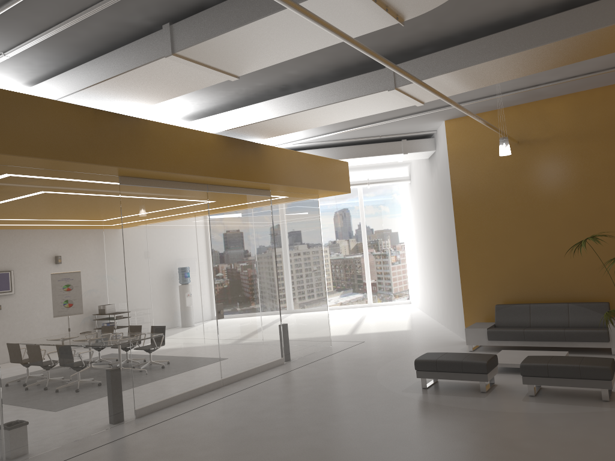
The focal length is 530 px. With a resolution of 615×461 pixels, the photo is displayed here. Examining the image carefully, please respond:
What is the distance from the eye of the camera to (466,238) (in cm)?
1069

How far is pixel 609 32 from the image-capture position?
568 cm

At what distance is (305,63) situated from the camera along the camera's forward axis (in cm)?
703

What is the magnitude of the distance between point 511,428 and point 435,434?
802mm

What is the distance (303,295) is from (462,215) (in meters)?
3.59

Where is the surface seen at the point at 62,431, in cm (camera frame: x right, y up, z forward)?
(-288, -237, 625)

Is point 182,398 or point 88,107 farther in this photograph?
point 182,398

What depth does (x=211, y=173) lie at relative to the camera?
810 cm

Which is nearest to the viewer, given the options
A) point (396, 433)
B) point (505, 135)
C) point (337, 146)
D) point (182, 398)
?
point (396, 433)

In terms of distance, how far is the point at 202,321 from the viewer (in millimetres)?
8346

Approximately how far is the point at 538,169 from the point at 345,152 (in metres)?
4.16

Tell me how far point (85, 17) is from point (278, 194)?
5.60 metres

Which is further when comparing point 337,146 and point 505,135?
point 337,146

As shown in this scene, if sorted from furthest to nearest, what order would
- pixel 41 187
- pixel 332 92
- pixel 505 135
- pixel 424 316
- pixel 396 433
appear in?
pixel 424 316, pixel 505 135, pixel 332 92, pixel 41 187, pixel 396 433

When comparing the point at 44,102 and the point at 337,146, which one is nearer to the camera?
the point at 44,102

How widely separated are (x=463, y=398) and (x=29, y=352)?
523 centimetres

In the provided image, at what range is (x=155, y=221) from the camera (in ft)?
25.4

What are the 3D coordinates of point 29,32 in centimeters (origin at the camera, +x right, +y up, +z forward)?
(-285, 203, 546)

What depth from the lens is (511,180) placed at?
1021 centimetres

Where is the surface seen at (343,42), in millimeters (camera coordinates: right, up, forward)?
(432, 2267, 6435)

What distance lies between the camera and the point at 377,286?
18.8 metres

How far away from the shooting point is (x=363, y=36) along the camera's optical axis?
6.29 meters

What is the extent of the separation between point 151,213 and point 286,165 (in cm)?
299
